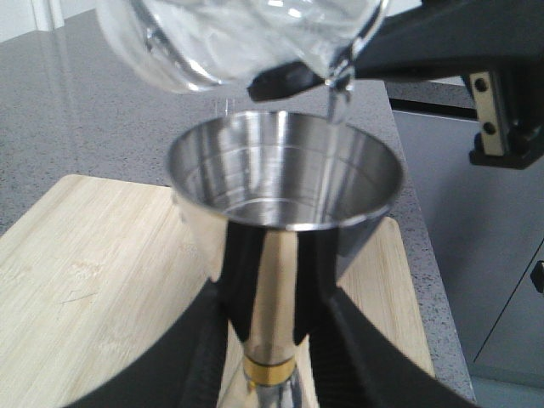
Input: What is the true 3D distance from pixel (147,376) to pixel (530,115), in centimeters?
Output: 13.4cm
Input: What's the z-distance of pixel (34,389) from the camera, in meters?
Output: 0.202m
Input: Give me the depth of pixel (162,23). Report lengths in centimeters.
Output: 9.7cm
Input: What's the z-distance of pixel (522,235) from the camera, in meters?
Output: 0.895m
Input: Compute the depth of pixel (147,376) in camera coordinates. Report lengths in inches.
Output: 2.7in
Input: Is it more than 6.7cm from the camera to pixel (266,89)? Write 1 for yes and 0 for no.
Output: 1
